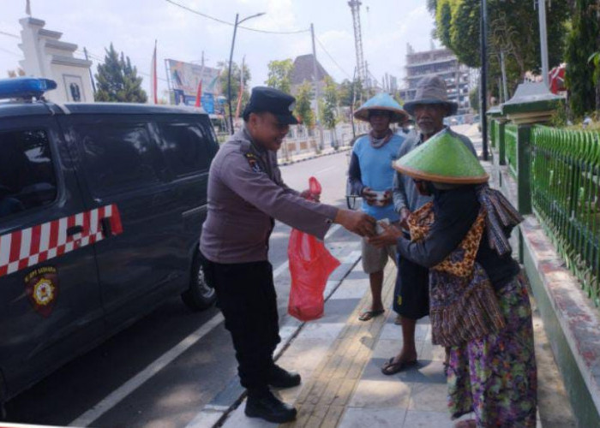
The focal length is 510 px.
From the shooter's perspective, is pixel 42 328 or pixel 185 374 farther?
pixel 185 374

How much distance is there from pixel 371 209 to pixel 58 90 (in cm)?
2131

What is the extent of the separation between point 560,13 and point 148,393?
60.4 feet

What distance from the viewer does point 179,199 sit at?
4316 millimetres

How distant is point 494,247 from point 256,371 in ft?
4.97

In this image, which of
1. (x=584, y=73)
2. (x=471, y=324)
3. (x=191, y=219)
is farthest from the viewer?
(x=584, y=73)

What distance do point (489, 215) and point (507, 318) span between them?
47 cm

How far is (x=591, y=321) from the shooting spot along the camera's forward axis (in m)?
2.29

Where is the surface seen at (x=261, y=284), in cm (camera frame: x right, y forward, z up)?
(-22, 291, -40)

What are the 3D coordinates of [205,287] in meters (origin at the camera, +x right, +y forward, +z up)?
(-0.90, 4.86, -0.70)

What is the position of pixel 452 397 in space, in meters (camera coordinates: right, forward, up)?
(0.73, 2.43, -0.88)

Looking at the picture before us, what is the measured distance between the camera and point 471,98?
6594cm

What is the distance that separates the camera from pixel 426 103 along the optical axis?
3111 mm

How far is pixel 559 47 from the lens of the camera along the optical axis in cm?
2075

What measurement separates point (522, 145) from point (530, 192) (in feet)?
1.45

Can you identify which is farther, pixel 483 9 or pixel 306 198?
pixel 483 9

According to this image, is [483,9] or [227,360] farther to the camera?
[483,9]

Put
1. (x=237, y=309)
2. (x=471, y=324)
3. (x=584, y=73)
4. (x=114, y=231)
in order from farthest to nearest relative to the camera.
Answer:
(x=584, y=73)
(x=114, y=231)
(x=237, y=309)
(x=471, y=324)

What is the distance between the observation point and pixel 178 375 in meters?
3.70

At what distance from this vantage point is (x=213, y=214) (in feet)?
9.09

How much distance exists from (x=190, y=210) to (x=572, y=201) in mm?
2971

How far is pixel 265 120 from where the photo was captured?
8.74 ft

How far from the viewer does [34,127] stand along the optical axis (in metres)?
3.11
